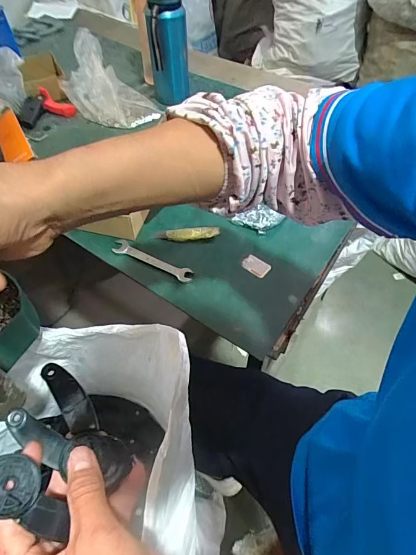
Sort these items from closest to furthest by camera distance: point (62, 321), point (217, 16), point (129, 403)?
point (129, 403)
point (62, 321)
point (217, 16)

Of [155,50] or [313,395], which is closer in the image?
[313,395]

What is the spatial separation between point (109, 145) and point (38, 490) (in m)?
0.217

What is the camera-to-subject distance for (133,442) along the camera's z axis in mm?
534

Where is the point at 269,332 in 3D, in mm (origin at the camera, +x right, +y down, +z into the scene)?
(83, 74, 493)

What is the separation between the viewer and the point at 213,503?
89.7 cm

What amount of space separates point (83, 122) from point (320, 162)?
0.579m

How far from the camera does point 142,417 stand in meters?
0.565

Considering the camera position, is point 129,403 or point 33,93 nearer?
point 129,403

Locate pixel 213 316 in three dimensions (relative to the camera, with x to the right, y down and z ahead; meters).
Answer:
(0.008, 0.053, 0.496)

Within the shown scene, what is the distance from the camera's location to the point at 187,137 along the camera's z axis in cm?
25.4

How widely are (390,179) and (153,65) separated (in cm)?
59.8

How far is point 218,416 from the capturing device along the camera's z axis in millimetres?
529

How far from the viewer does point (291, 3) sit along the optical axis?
1.139 meters

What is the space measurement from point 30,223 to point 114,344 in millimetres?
284

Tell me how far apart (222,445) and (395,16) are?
1188mm

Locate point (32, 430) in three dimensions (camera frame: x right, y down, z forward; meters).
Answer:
(-0.120, 0.104, 0.249)

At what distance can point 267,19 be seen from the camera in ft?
5.524

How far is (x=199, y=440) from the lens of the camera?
0.513 m

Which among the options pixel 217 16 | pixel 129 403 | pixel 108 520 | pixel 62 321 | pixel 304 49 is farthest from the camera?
pixel 217 16

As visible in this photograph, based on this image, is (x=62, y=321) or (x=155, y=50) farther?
(x=62, y=321)

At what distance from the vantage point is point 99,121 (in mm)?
706
